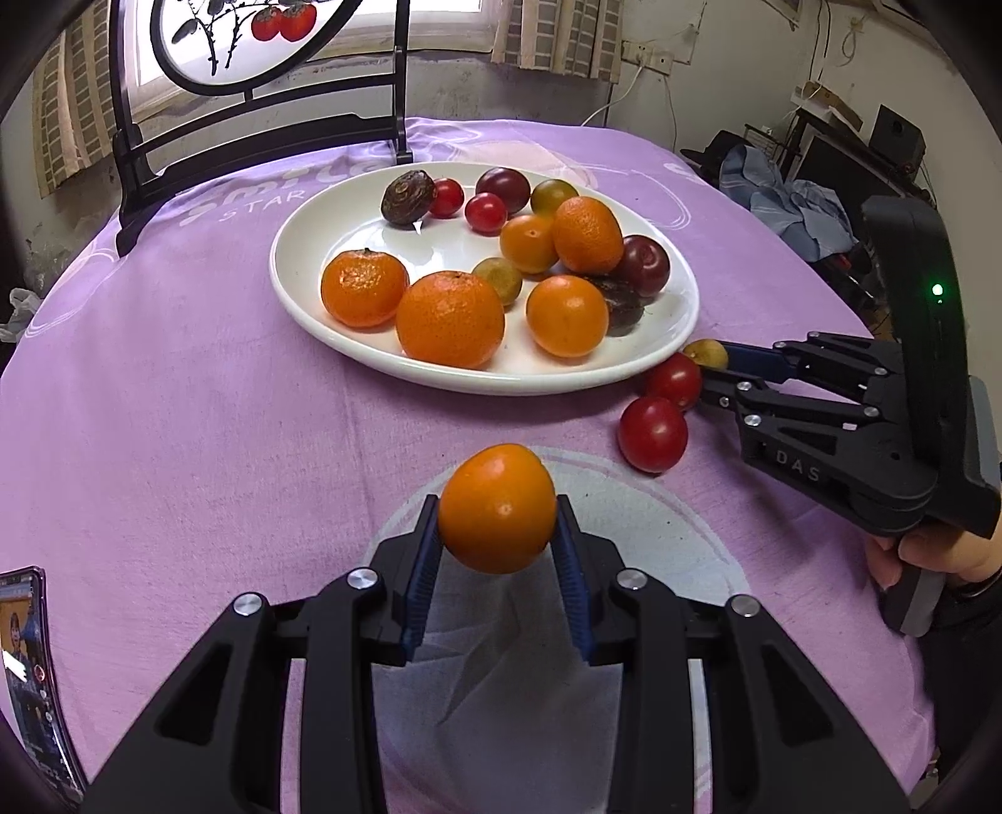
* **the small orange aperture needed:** 3.5 centimetres
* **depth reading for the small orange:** 9.8 centimetres
